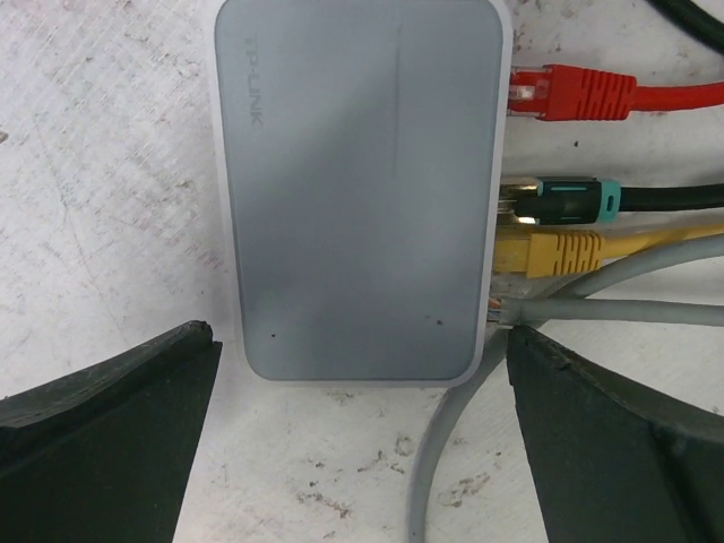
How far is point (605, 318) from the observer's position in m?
0.155

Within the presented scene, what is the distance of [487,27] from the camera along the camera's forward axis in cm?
10.7

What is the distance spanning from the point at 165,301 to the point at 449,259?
9.1cm

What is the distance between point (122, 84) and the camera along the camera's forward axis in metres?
0.134

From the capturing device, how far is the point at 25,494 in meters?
0.071

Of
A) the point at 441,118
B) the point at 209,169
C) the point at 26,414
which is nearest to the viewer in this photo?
the point at 26,414

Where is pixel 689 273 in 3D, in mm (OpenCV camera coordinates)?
(106, 1, 154)

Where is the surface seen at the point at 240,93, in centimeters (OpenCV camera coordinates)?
(-2.8, -4.1, 11.3)

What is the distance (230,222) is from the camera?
0.124m

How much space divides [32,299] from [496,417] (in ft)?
0.524

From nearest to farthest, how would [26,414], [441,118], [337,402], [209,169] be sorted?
1. [26,414]
2. [441,118]
3. [209,169]
4. [337,402]

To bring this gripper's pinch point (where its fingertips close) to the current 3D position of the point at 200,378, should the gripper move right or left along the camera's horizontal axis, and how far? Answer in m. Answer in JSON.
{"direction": "left", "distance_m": 0.044}

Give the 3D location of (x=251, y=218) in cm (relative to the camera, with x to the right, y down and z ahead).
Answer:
(-2.7, -1.3, 12.2)

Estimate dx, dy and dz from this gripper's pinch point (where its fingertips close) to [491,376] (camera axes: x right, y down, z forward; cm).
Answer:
(4.6, 1.7, 1.8)

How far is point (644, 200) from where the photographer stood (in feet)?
0.442

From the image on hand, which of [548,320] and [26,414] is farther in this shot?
[548,320]

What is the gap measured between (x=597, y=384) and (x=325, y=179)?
0.075m

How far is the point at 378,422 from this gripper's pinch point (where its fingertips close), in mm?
44

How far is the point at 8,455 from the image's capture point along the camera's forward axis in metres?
0.068

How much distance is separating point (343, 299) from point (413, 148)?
1.66 inches

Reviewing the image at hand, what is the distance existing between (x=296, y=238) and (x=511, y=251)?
0.192ft

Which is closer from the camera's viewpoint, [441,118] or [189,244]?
[441,118]

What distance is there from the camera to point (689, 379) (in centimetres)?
16.9

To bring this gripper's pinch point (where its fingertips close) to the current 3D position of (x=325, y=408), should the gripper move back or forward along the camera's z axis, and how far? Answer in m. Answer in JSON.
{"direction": "forward", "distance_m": 0.023}

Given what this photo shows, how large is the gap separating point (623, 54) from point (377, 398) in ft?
0.423

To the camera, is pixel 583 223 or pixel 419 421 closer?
pixel 583 223

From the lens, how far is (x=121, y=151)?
14.0cm
